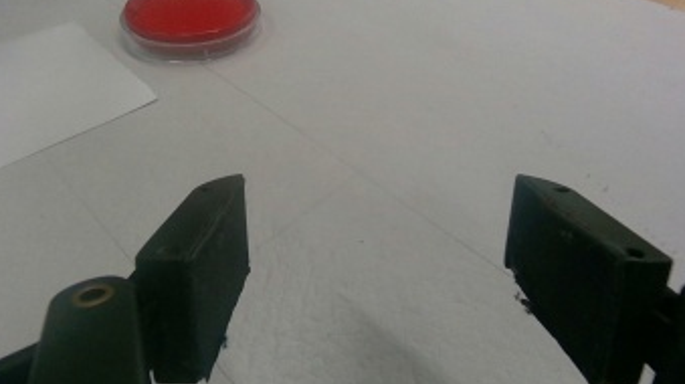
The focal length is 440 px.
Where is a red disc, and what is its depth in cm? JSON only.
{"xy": [188, 11], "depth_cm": 25.8}
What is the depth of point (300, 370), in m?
0.131
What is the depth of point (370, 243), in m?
0.165
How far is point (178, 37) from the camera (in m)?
0.236
